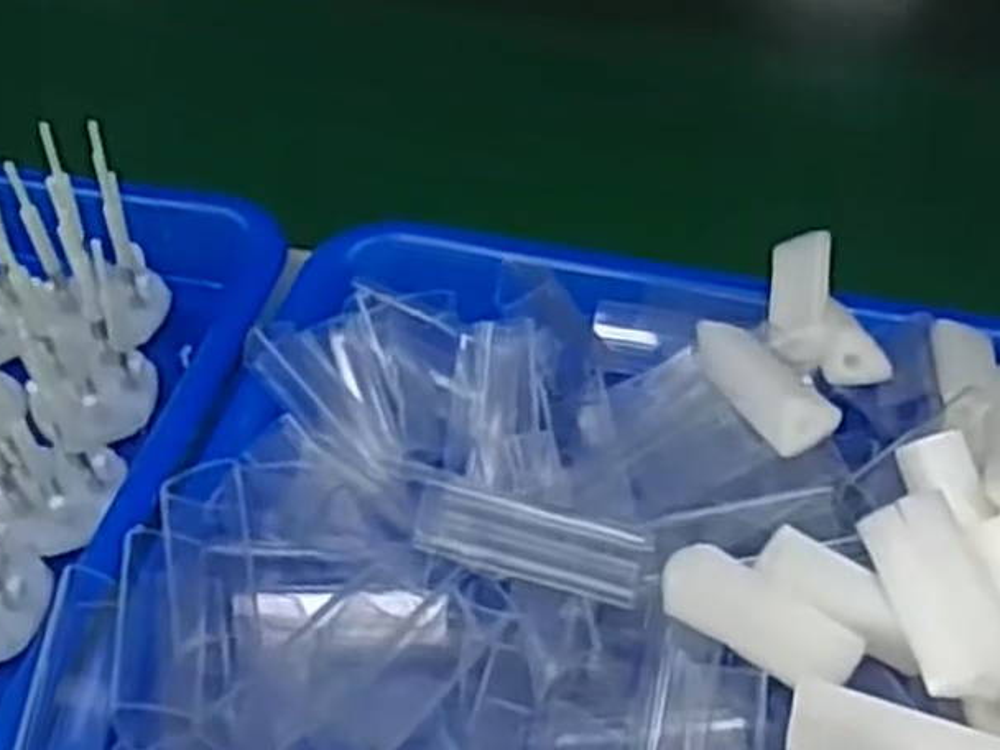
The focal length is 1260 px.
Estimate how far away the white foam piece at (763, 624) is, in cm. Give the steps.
Opposite edges: (666, 564), (851, 673)
Actual size ≈ 4.8 cm
Size in pixels = √((851 − 666)² + (673 − 564)²) = 215 px
Distance = focal length × actual size / size in pixels = 1260 × 4.8 / 215 = 28.1 cm
